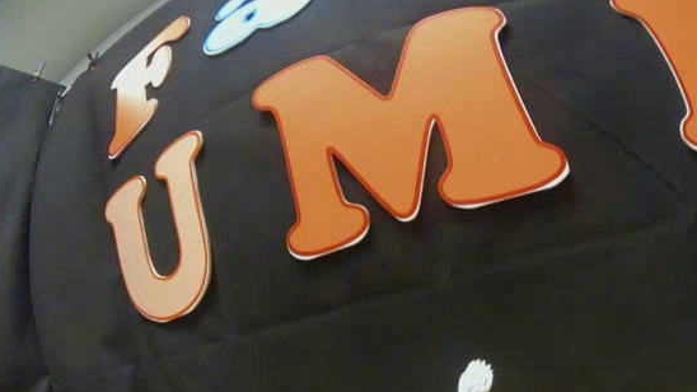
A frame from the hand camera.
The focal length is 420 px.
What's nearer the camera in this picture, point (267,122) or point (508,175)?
Point (508,175).
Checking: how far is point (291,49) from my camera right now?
62 cm.
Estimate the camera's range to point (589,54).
45 cm.
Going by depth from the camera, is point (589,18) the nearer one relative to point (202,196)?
Yep.
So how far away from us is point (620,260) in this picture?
40 cm.
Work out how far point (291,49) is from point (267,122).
14 cm.
